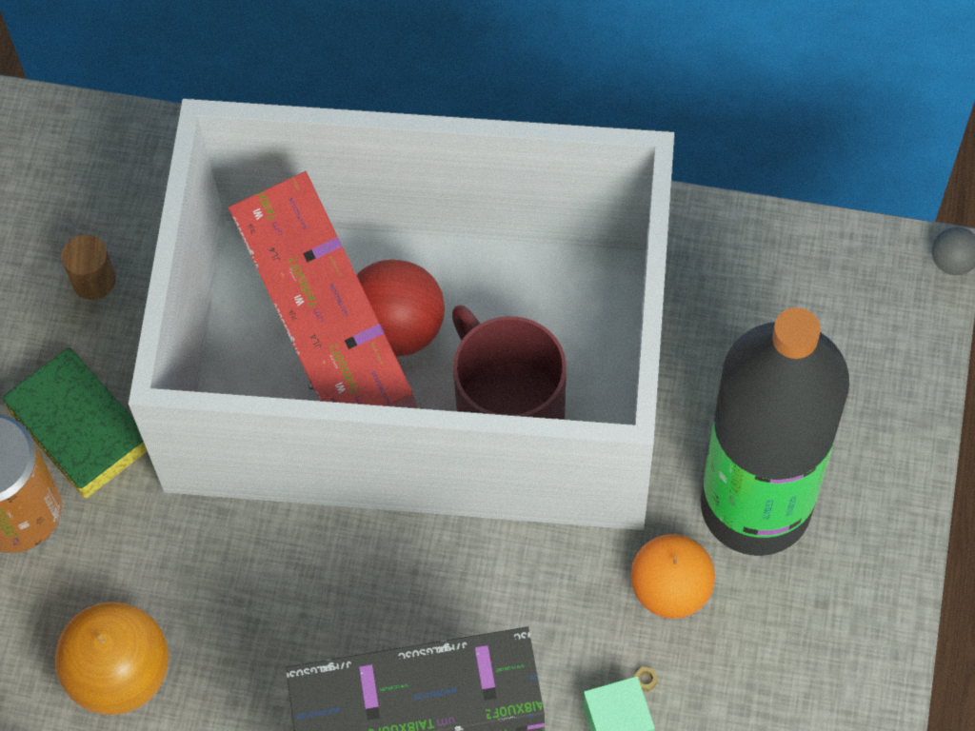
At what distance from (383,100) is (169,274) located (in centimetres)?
84.0

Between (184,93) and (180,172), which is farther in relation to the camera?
(184,93)

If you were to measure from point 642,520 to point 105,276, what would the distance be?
483 mm

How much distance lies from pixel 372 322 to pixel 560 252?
0.24 metres

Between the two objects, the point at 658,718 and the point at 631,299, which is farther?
the point at 631,299

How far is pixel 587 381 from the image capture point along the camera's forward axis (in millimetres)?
1796

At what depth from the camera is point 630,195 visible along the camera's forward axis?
1766 mm

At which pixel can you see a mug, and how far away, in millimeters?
(507, 367), 1799 millimeters

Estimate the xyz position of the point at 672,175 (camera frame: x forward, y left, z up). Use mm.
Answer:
(2482, -206, 212)

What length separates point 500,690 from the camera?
1.47m

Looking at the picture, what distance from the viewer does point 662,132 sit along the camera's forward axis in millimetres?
1700

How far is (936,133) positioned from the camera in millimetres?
2303

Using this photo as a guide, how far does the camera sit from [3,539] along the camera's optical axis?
1715 millimetres

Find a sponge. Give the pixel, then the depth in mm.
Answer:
(76,422), 1765 mm

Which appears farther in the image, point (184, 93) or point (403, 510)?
point (184, 93)

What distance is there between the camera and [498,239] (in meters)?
1.85

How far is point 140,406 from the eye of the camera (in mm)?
1615

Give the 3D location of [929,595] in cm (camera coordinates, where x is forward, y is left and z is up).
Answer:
(171.5, -34.1, -17.7)

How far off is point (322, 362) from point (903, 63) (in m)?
0.81
